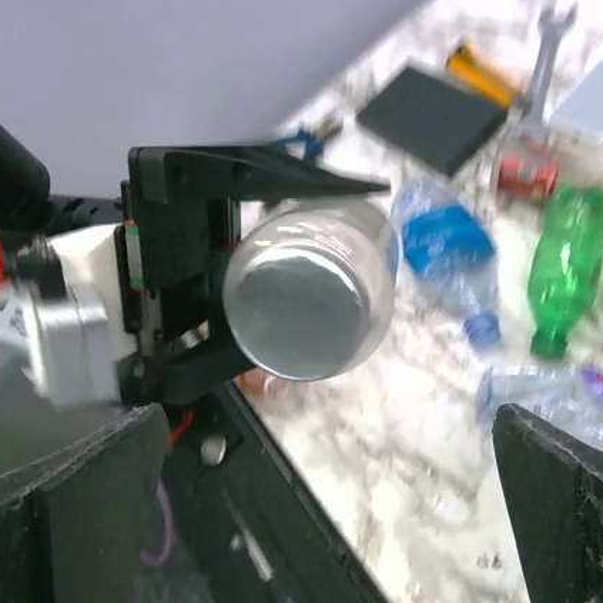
Q: What's the distance to the blue label at (445, 240) from the camera position? Roughly is fine.
A: 22 inches.
Q: Edge to edge, how wide is the green bottle at (578, 215)? Roughly is fine.
A: 2 inches.
Q: Could you work out the distance between the green bottle at (578, 215) and the blue label at (445, 240)? Roughly is fine.
A: 5 inches.
Q: How long is the green bottle at (578, 215) in reality? Roughly is fine.
A: 6 inches.
Q: Tell me how far into the scene the green bottle at (578, 215) sits, measured from the camera. Roughly is fine.
A: 19 inches.
